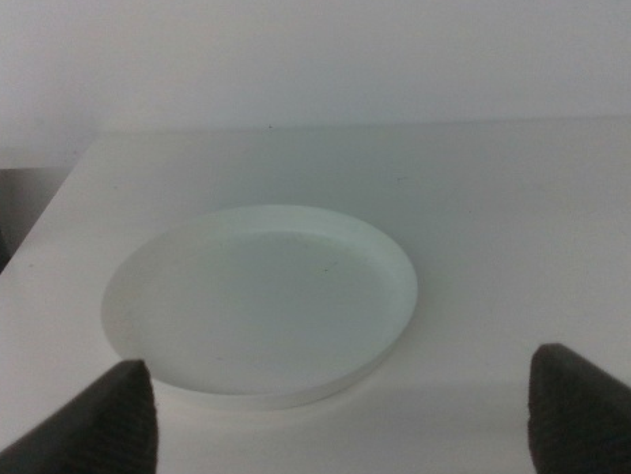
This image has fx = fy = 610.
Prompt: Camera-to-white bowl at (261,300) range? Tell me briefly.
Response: Depth: 15.0 in.

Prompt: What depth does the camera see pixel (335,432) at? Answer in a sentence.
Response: Pixel (335,432) sits about 11.5 in away.

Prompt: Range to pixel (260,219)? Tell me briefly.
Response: Somewhere near 17.4 in.

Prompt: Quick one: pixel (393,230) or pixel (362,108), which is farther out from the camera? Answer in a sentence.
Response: Pixel (362,108) sits farther back.

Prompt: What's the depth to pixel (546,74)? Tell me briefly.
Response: 23.0 in.

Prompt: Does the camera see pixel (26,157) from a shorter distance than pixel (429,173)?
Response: No.

